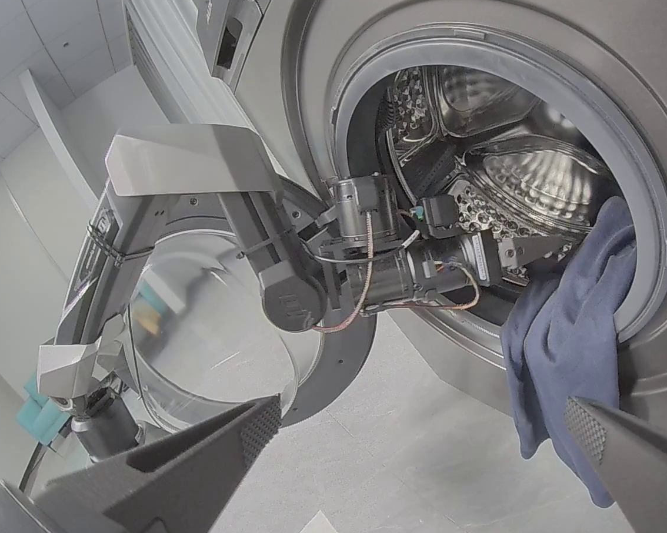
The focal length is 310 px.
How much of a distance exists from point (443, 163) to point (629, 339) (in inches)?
17.10

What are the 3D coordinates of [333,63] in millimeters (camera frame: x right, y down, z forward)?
(-7, -167, 226)

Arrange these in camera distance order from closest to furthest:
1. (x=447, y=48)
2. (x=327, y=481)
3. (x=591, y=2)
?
(x=591, y=2) → (x=447, y=48) → (x=327, y=481)

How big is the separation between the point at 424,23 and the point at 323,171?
25.8 cm

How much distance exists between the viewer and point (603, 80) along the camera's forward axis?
86 mm

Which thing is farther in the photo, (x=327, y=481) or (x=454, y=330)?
(x=327, y=481)

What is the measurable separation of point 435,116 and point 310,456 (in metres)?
0.87

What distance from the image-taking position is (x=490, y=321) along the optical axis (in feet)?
1.07

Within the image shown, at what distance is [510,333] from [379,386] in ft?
1.87

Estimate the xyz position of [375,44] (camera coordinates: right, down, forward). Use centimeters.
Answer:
(2.1, -15.1, 17.7)

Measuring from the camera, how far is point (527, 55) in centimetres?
10.6

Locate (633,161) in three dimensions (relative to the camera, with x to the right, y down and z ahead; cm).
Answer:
(13.8, -4.9, 9.4)

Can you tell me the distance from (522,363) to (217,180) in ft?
1.14

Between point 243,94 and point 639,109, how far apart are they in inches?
16.83

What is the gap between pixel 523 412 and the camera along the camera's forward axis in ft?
0.98

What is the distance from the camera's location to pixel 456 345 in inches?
16.76

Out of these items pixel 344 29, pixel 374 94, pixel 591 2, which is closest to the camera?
pixel 591 2

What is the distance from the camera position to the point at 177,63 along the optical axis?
152.1 cm

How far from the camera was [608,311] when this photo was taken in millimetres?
174

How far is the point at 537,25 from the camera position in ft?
0.31

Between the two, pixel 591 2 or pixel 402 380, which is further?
pixel 402 380

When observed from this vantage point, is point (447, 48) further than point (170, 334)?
No

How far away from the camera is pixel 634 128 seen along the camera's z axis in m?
0.09
